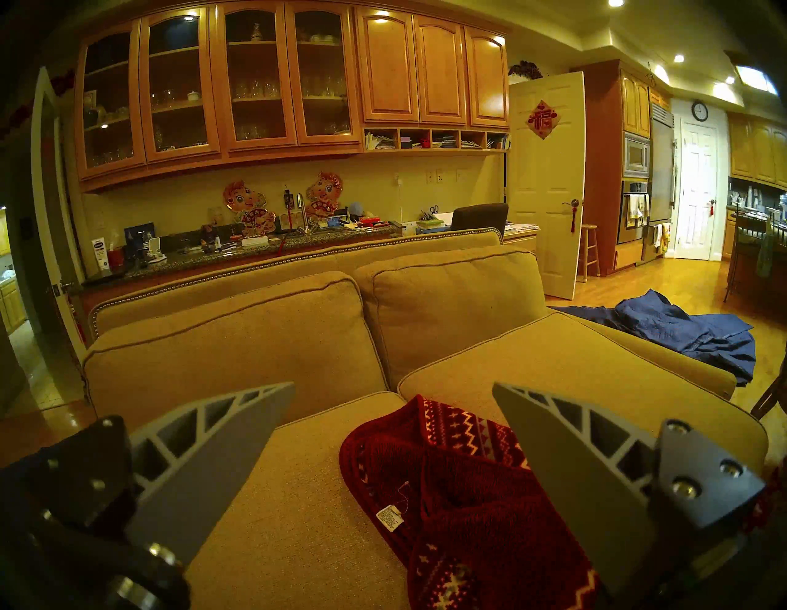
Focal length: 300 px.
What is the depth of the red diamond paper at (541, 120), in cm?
253.0
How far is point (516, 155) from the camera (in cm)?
267.2
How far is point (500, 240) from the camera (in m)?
1.187
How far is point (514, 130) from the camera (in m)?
2.594
